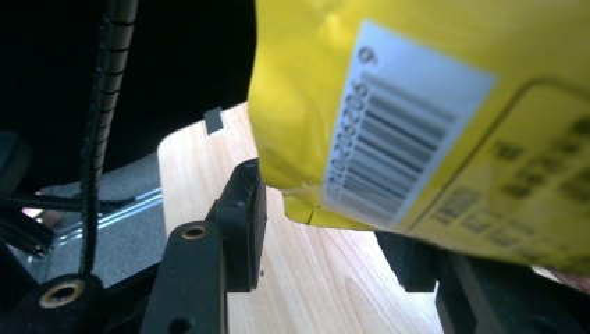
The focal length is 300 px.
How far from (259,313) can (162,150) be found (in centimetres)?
23.4

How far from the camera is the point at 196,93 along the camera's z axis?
41.31 inches

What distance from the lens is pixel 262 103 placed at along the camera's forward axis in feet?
0.187

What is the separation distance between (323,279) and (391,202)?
0.176 metres

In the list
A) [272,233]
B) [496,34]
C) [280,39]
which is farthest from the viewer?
[272,233]

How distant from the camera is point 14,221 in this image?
1050 mm

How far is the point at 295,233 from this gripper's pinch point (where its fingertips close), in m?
0.143

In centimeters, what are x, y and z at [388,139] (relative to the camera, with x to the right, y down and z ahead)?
(1.5, -0.4, 4.8)

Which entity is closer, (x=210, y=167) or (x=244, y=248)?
(x=244, y=248)

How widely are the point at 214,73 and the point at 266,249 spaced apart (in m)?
0.883

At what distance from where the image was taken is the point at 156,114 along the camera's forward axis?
108.0 centimetres

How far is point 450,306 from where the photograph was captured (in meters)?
0.070

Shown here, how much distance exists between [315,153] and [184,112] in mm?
1132

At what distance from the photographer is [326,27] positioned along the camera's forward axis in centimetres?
4.5

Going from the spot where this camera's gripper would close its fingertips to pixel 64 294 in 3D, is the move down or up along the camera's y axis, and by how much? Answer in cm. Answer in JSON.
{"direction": "down", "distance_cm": 1.7}

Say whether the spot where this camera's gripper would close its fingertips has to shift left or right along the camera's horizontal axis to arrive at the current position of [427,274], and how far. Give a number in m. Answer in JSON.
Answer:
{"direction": "right", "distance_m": 0.026}

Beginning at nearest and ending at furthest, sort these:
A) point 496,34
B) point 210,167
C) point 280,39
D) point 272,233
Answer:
point 496,34 < point 280,39 < point 272,233 < point 210,167

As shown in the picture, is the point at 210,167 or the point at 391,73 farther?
the point at 210,167

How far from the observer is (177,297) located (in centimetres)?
5.3

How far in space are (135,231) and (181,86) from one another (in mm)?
567

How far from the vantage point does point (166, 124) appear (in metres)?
1.125

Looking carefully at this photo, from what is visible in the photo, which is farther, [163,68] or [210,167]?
[163,68]

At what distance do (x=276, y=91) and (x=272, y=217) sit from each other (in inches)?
8.48

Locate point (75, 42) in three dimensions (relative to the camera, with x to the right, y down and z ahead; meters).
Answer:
(-0.588, -0.334, 0.808)

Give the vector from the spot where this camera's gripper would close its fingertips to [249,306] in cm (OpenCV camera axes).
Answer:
(-4.1, 9.4, 10.3)

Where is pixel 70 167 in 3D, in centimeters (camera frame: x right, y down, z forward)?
(-85.8, 0.4, 114.9)

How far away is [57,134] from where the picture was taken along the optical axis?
3.337 ft
